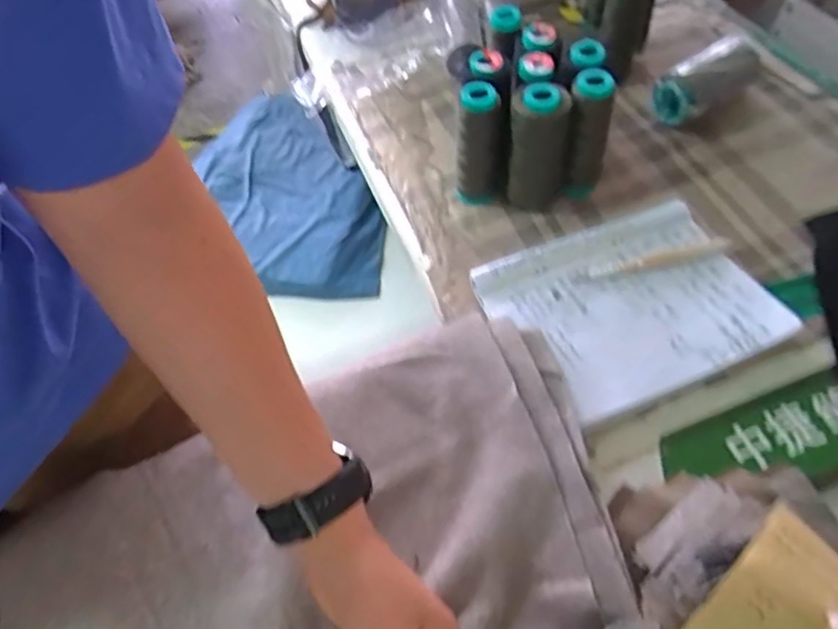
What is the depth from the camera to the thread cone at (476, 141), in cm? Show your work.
Edges: (481, 80), (477, 203)
Physical span across the view ≈ 11.1 cm
Span in pixels = √((481 − 477)² + (203 − 80)²) = 123 px
Focal length ≈ 590 px
Distance from the camera = focal length × physical span / span in pixels = 590 × 11.1 / 123 = 53.2 cm
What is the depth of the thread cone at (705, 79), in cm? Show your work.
Edges: (653, 112), (755, 50)
Physical span across the view ≈ 12.7 cm
Span in pixels = √((755 − 653)² + (112 − 50)²) = 119 px
Distance from the camera = focal length × physical span / span in pixels = 590 × 12.7 / 119 = 63.0 cm
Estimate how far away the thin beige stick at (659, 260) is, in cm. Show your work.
Edges: (588, 276), (729, 243)
Physical span across the view ≈ 12.4 cm
Span in pixels = √((729 − 588)² + (276 − 243)²) = 145 px
Distance from the camera = focal length × physical span / span in pixels = 590 × 12.4 / 145 = 50.5 cm
